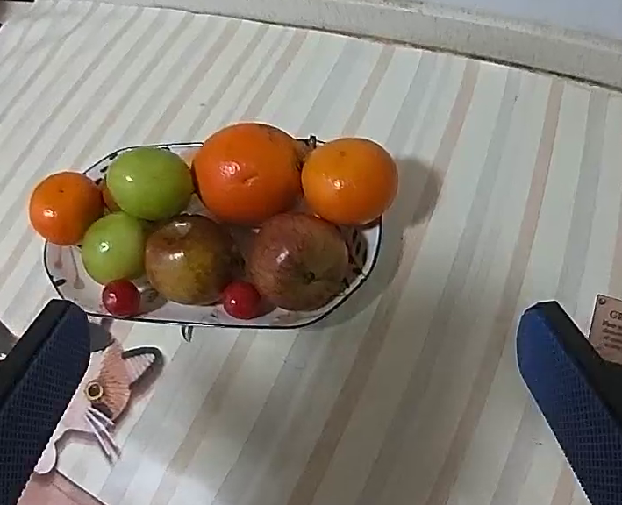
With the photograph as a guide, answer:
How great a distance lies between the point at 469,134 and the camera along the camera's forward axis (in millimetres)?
441

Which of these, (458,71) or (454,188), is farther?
(458,71)

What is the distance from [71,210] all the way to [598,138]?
17.39 inches

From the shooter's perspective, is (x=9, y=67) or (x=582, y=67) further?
(x=9, y=67)

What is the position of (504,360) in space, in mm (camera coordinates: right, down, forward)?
(132, 78, 354)

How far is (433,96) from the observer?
465 mm

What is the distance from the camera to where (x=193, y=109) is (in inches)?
19.94

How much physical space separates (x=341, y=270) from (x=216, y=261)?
3.31 inches

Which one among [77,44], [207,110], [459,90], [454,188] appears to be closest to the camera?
[454,188]

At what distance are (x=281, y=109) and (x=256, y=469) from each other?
0.314 m

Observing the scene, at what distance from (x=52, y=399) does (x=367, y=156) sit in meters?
0.287

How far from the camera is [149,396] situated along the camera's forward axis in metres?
0.384

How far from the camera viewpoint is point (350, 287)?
37.0cm

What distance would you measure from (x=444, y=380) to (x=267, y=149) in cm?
20.1

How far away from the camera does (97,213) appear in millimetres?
409

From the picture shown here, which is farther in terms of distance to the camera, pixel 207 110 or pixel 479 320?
pixel 207 110

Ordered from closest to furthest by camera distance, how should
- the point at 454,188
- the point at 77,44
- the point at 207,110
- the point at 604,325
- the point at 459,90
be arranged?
the point at 604,325 < the point at 454,188 < the point at 459,90 < the point at 207,110 < the point at 77,44

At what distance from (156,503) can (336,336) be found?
0.178m

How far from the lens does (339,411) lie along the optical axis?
1.179 ft

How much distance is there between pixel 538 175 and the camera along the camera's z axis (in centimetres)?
41.1

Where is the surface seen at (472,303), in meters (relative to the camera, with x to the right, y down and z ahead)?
(0.115, 0.039, 0.377)

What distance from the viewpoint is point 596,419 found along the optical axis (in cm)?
8.3

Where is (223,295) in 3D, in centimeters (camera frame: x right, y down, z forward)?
(-6.0, 3.1, 37.3)
